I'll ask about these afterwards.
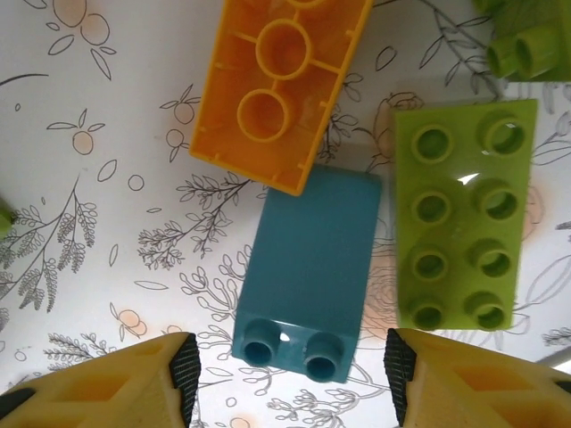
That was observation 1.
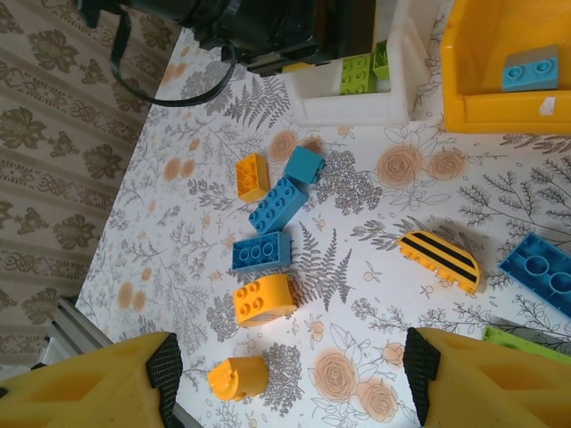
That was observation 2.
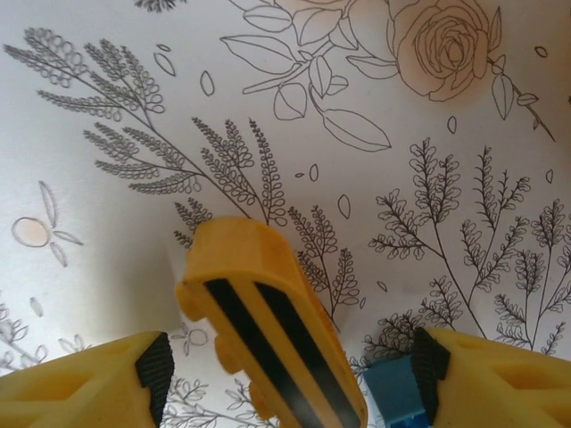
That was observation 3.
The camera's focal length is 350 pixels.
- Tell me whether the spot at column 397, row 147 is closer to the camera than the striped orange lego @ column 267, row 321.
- No
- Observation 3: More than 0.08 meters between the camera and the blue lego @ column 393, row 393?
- Yes
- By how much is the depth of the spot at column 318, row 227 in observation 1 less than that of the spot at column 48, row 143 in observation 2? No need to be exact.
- 0.49 meters
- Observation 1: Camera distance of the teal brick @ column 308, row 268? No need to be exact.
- 0.09 meters
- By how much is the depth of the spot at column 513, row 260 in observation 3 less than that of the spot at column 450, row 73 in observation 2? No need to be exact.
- 0.13 meters
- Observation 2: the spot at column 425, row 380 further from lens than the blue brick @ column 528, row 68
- No
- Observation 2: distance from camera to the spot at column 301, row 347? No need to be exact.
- 0.32 meters
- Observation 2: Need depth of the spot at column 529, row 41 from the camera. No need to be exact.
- 0.28 meters
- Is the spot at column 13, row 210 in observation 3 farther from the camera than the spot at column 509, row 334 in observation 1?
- No
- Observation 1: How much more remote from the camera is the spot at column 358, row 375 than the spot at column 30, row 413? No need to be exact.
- 0.08 meters
